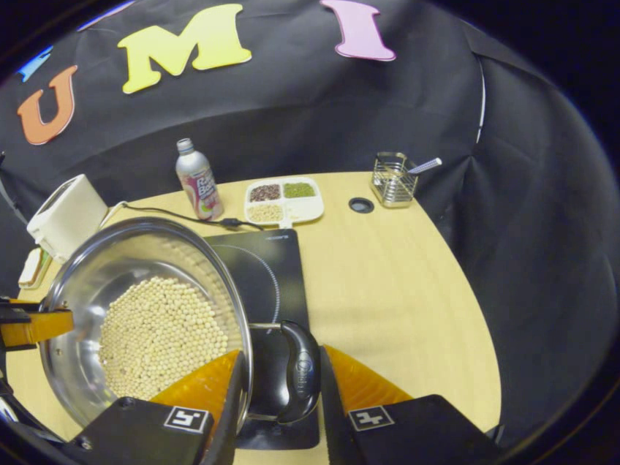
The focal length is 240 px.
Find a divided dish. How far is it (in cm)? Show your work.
Location: (282, 199)
Edge pixels: (244, 207), (322, 198)
Apparent span = sqrt((322 - 244)^2 + (207 - 198)^2) = 79 px
Real span ≈ 16.1 cm
Depth = focal length * real span / apparent span = 240 * 16.1 / 79 = 48.9 cm
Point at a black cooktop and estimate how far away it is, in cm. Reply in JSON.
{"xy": [264, 273], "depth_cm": 31.2}
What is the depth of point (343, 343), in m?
0.277
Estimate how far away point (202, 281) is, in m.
0.210
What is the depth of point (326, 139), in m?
0.551
